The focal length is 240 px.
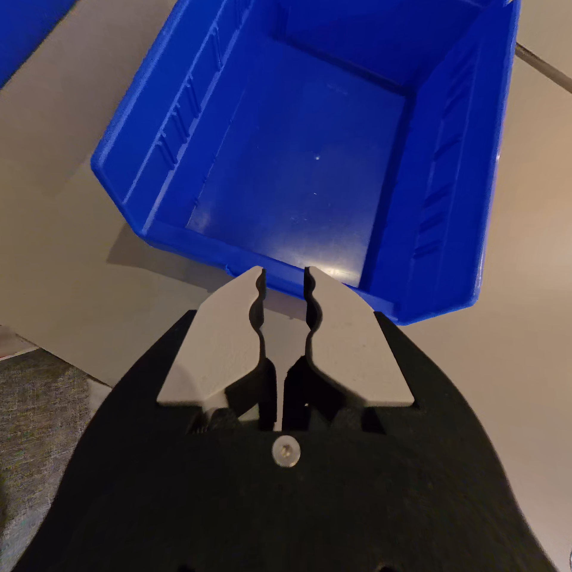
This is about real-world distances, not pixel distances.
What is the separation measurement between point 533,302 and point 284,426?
29.7 cm

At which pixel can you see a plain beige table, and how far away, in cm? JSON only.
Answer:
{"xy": [77, 247], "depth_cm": 20.2}

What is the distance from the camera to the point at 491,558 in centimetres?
3.8

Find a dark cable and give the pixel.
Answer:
(541, 66)

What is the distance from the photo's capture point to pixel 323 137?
0.254 meters

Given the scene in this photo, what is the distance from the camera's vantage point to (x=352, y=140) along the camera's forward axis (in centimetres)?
25.9

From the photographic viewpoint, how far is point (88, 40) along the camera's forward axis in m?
0.233

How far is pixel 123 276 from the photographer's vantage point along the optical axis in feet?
0.669

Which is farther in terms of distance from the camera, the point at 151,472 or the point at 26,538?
the point at 26,538

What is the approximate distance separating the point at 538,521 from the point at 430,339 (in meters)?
0.191

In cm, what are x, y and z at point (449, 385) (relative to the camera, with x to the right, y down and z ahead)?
(4.6, 2.8, 6.8)

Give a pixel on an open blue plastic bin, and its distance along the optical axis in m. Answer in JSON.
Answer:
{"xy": [173, 130], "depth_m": 0.161}

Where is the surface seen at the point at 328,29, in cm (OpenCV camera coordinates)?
(4.5, -27.1, 25.4)

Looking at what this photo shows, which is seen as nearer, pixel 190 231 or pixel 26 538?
pixel 190 231

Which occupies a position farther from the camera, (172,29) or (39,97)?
(39,97)

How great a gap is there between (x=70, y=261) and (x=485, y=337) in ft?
1.295

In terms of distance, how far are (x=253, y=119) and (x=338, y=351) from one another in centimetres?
25.8

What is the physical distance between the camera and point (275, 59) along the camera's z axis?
0.260 meters

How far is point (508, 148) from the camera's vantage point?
0.965 feet

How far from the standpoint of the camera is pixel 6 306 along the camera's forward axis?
0.187m
